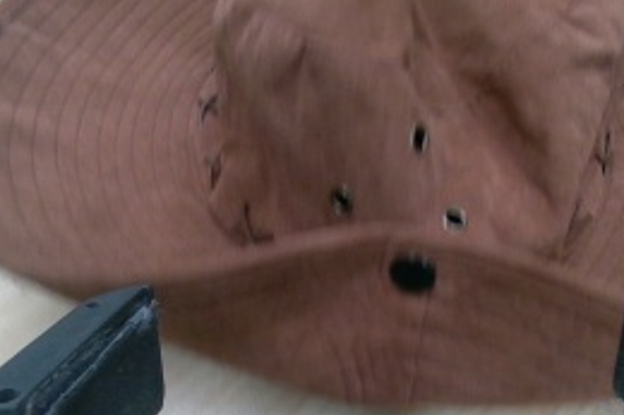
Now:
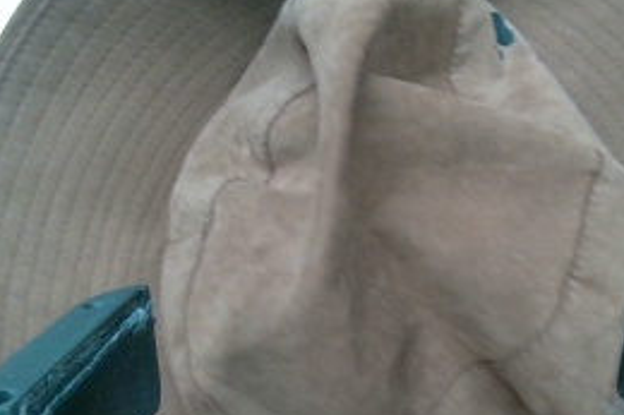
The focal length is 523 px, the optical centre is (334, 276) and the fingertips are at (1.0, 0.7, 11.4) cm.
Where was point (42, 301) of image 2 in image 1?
[92, 77]
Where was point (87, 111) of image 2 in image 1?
out of view
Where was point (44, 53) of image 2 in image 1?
out of view
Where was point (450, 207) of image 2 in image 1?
out of view
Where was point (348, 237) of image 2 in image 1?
out of view
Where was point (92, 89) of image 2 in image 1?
out of view
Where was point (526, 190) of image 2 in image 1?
out of view
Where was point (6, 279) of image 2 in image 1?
[67, 52]
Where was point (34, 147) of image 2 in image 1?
out of view
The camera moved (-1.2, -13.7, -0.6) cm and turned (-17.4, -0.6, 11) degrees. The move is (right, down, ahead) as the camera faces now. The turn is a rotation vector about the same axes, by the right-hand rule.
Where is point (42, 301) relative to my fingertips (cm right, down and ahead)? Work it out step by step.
Same point in image 1: (92, 77)
Lens distortion: small
Corrected for the turn = (92, 77) rotated by (17.4, 0.6, -11) degrees = (2, -70)
Disparity in y = -70 - 301 = -371 px
Pixels from centre = -70 - 276 = -346 px
Depth = (focal length * move down - pixels from centre * move ahead) / disparity = (523 * (-13.7) - (-346) * (-0.6)) / (-371) = (-7165.1 - 207.6) / (-371) = -7372.7 / (-371) = 19.9 cm
Right of the camera = (x - centre x) * depth / focal length = (42 - 334) * 19.9 / 523 = -11.1 cm
Down from the camera = (y - centre y) * depth / focal length = (301 - 276) * 19.9 / 523 = 1.0 cm
Offset = (right, down, depth) - fingertips = (-11.1, 1.0, 19.9) - (1.0, 0.7, 11.4) = (-12.1, 0.3, 8.5) cm
Between the fingers? no
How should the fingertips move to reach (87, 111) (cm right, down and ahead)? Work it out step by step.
Same point in image 1: out of view, so can't triangulate
Depth by eye ≈ 20.8 cm
Right of the camera = (x - centre x) * depth / focal length = (87 - 334) * 20.8 / 523 = -9.8 cm
Down from the camera = (y - centre y) * depth / focal length = (111 - 276) * 20.8 / 523 = -6.6 cm
Offset = (right, down, depth) - fingertips = (-9.8, -6.6, 20.8) - (1.0, 0.7, 11.4) = (-10.8, -7.3, 9.4) cm
Between the fingers? no
